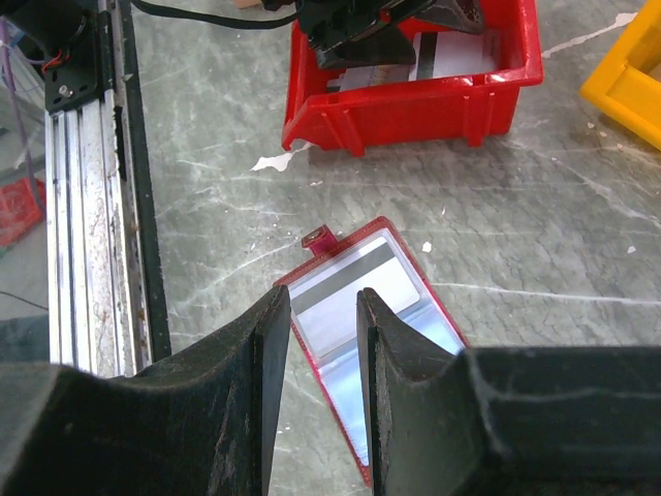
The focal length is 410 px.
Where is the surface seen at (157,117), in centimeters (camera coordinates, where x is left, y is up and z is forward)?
(18.1, 12.8, 40.4)

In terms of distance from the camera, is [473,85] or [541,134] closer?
[473,85]

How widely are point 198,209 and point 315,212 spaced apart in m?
0.111

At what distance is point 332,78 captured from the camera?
0.342 m

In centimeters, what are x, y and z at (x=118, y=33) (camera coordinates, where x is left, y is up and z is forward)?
(25.2, 24.2, 45.9)

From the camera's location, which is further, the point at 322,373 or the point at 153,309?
the point at 153,309

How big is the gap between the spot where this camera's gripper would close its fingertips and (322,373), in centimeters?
15.8

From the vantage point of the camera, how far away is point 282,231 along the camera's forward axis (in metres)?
0.333

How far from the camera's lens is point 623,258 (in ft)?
0.860

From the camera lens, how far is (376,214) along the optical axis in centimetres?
31.6

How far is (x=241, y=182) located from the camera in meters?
0.357

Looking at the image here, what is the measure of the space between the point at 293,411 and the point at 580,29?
0.361 metres

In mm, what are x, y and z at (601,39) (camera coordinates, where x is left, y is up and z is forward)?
(-198, 154, 302)

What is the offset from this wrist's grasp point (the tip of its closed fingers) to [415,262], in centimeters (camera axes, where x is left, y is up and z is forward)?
(-6.0, 0.4, 14.8)

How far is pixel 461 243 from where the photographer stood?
29.3 cm

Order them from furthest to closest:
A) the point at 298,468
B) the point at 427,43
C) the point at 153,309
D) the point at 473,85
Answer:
1. the point at 153,309
2. the point at 427,43
3. the point at 298,468
4. the point at 473,85

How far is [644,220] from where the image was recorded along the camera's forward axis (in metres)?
0.264

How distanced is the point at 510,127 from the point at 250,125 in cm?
22.1

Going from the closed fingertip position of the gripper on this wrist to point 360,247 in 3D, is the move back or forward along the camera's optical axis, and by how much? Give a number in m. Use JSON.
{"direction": "forward", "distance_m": 0.154}

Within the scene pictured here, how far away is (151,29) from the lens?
17.33 inches

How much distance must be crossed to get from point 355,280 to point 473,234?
0.299 feet

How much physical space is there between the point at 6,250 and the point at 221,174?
27.2cm

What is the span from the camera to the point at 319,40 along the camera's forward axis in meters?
0.253

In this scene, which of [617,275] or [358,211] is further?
[358,211]

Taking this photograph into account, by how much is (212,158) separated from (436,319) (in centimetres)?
24.4

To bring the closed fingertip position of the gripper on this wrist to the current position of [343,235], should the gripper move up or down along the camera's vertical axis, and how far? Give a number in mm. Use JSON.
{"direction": "up", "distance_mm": 25}

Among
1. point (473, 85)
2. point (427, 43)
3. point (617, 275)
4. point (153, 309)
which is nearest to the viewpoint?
point (473, 85)
